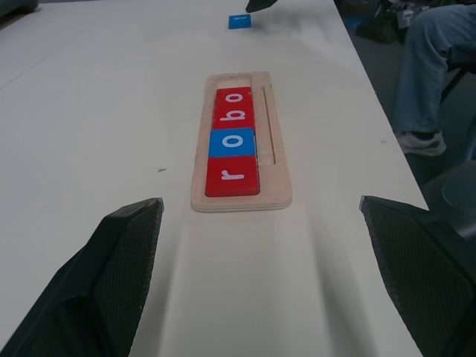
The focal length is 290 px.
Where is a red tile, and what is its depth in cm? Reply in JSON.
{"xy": [232, 176], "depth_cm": 17.5}
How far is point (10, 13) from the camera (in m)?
0.493
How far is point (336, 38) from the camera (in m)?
0.332
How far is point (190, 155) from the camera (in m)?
0.203
